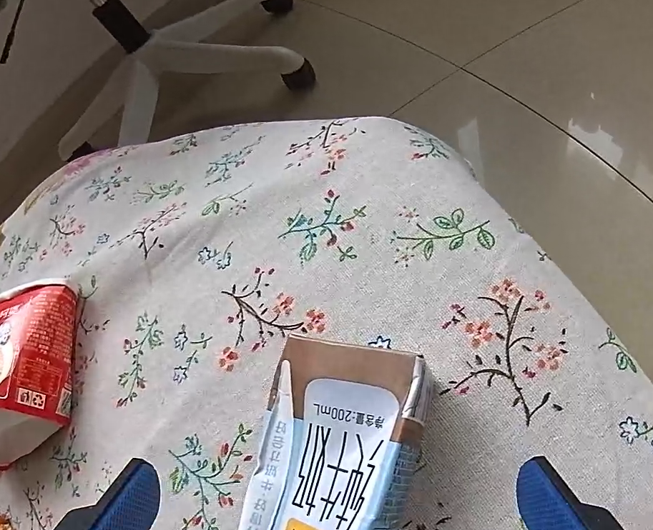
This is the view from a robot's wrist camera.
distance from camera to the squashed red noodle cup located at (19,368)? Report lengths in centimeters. roughly 20.0 centimeters
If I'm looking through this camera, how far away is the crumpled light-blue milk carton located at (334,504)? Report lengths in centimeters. roughly 12.5 centimeters
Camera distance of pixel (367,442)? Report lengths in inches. roughly 5.1 inches
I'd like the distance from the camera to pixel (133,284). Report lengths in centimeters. roughly 24.3 centimeters
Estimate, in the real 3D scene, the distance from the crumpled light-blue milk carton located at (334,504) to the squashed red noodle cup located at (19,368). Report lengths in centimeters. roughly 19.2 centimeters
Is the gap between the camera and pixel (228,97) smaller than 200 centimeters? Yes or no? yes
